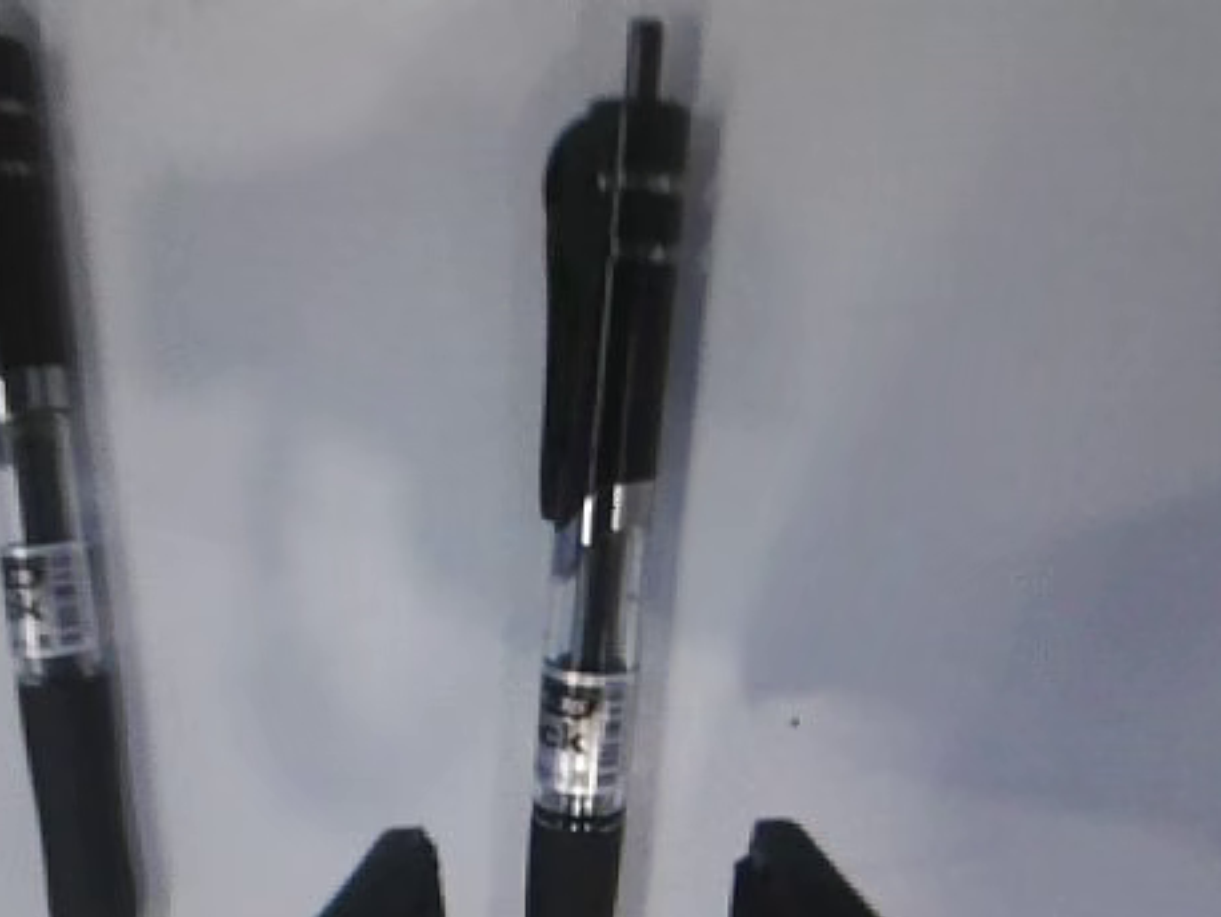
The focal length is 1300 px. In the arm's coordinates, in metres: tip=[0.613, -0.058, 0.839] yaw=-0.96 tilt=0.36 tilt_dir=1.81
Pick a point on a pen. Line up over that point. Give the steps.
Pen: at (617, 166)
Spot straight below the gripper: (686, 697)
Gap right in the image ~ -0.010 m
Gap up in the image ~ 0.062 m
Image right, in the arm's axes = (cos(yaw), sin(yaw)) = (cos(-0.96), sin(-0.96)) = (0.574, -0.819)
Image up, in the arm's axes = (-sin(yaw), cos(yaw)) = (0.819, 0.574)
Move = gap right * image right + gap up * image up = -0.010 * (0.574, -0.819) + 0.062 * (0.819, 0.574) = (0.045, 0.044) m
Goal = tip + move = (0.613, -0.058) + (0.045, 0.044) = (0.658, -0.014) m
Distance to move = sqrt(0.045**2 + 0.044**2) = 0.063 m
Lined up before moving (within 0.02 m)? 0.063 >= 0.02, so no
